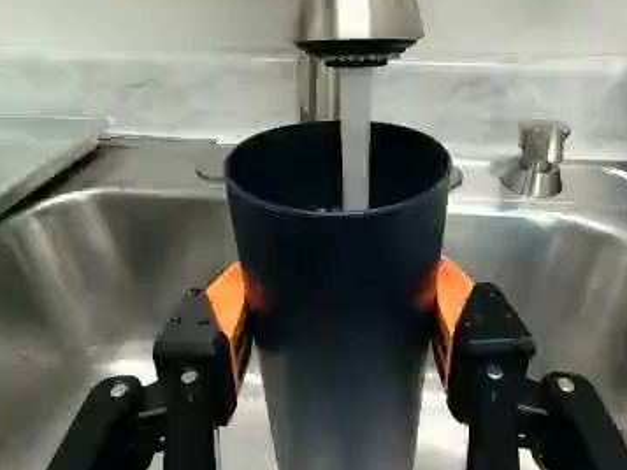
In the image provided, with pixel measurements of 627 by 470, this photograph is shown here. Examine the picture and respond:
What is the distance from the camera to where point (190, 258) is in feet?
1.428

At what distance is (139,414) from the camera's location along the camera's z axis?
125 millimetres

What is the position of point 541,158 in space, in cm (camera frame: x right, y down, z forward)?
(19.8, -6.6, 34.8)

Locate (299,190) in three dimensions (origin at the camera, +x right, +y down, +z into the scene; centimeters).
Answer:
(-0.5, -1.7, 16.2)

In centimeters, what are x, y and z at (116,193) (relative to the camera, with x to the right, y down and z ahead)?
(-18.8, -4.0, 41.2)

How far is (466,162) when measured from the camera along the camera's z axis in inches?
16.43

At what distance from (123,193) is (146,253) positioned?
0.066 metres

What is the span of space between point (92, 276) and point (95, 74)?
0.757 ft

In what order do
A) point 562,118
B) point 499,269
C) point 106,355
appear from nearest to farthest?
point 499,269 < point 562,118 < point 106,355

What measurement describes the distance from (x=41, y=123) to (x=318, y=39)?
48.6 cm

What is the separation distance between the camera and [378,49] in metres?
0.138

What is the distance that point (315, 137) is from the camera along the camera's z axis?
0.525 ft

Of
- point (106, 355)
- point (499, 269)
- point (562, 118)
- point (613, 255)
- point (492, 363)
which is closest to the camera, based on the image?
point (492, 363)

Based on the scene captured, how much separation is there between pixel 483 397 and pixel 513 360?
16mm

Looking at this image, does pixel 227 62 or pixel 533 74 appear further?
pixel 227 62

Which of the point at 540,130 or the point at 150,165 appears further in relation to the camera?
the point at 150,165

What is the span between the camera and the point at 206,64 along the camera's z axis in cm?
45.4

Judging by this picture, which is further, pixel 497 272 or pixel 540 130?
pixel 497 272

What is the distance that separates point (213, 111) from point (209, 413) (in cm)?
41.4

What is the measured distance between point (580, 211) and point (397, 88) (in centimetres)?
21.2

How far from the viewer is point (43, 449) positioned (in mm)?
405

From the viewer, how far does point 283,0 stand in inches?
16.64

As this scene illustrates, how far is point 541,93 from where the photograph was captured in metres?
0.405
